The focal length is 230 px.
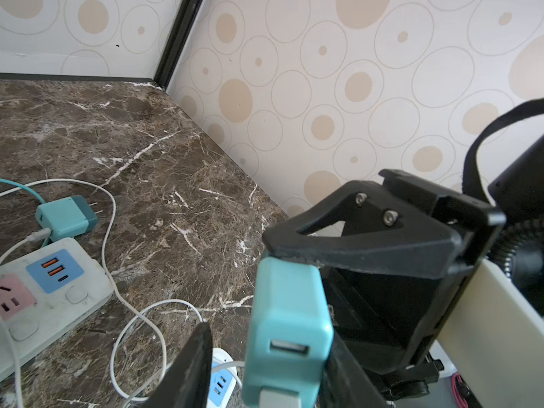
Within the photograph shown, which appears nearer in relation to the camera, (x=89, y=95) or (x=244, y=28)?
(x=89, y=95)

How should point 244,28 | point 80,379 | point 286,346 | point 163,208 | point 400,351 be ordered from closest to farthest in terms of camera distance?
point 286,346, point 400,351, point 80,379, point 163,208, point 244,28

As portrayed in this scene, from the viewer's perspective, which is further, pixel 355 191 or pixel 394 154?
pixel 394 154

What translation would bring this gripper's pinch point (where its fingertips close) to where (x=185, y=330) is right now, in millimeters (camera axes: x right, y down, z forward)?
(-109, 104, 199)

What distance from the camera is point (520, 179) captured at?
14.4 centimetres

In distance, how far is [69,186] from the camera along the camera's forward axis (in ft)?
1.00

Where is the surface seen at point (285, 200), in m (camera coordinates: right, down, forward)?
(0.038, -0.010, 0.703)

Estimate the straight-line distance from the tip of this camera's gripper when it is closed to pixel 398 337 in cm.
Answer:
8.2

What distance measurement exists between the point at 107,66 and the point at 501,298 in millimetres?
707

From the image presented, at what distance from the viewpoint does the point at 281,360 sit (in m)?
0.07

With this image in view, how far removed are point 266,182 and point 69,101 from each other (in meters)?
0.47

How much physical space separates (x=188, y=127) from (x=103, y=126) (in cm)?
20.3

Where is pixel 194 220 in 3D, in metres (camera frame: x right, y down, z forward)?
(-0.142, 0.028, 0.411)

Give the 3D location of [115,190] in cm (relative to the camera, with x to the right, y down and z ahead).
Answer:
(-24.5, -2.0, 34.5)

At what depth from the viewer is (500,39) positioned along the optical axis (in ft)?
1.44

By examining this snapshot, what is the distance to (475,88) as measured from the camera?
0.47 metres

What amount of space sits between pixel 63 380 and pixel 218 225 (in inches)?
10.97

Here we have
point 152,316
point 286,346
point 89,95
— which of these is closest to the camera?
point 286,346

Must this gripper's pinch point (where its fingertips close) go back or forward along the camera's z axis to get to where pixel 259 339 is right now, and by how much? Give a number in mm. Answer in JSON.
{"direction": "back", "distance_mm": 25}

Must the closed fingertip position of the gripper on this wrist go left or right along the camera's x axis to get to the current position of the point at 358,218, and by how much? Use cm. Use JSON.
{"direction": "right", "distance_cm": 5.4}

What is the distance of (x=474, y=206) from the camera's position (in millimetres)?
109

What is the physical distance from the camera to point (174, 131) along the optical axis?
527mm

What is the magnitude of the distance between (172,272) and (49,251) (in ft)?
0.46

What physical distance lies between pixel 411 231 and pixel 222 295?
31.7cm

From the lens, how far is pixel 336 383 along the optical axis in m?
0.07

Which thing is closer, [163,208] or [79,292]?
[79,292]

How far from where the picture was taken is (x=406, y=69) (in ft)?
1.63
